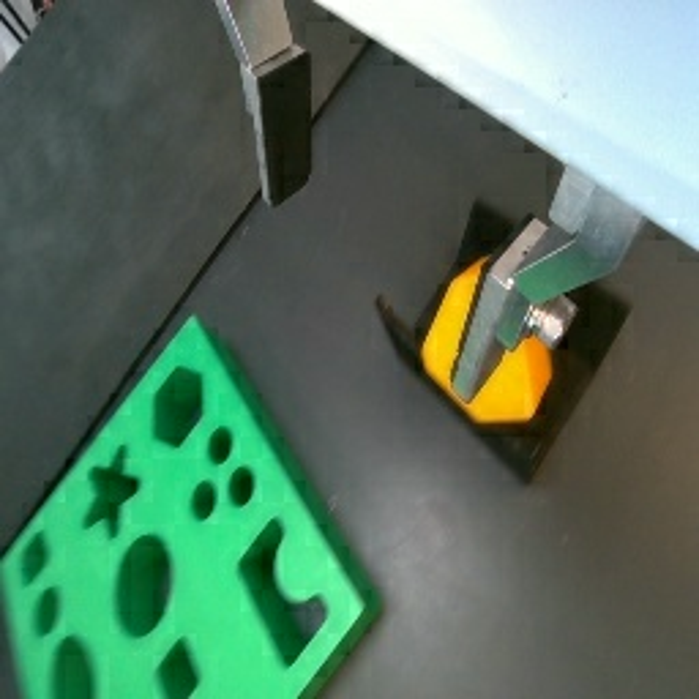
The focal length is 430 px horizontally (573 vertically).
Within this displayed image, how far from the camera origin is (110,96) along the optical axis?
0.391 meters

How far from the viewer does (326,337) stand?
375 mm

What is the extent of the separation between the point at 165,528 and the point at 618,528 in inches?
12.19

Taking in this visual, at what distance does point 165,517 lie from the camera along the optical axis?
0.319 metres

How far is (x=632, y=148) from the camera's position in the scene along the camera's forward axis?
0.204 feet

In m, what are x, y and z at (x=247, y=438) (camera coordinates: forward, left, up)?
(0.315, 0.069, -0.047)

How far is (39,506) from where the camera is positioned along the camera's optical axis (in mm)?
429

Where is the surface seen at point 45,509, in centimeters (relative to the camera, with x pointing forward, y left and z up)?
(36.1, 25.2, -10.0)

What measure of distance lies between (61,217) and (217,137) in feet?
0.508

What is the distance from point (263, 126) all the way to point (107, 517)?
295mm

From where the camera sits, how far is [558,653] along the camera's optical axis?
0.848ft

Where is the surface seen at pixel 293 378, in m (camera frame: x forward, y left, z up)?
(0.374, 0.042, -0.017)

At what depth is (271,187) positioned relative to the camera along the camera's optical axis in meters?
0.159

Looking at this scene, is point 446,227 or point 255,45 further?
point 446,227

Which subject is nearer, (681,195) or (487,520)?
(681,195)

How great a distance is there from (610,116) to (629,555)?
0.269 m

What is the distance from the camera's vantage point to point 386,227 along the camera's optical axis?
38.7cm

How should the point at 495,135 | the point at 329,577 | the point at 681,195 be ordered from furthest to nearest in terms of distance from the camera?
the point at 495,135, the point at 329,577, the point at 681,195

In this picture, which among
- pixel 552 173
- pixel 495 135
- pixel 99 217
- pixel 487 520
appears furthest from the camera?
pixel 99 217

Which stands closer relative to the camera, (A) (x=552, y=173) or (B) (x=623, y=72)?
(B) (x=623, y=72)

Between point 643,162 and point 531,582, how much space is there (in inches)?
10.31

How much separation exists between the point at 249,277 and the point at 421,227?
17.0 cm

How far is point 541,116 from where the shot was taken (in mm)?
70
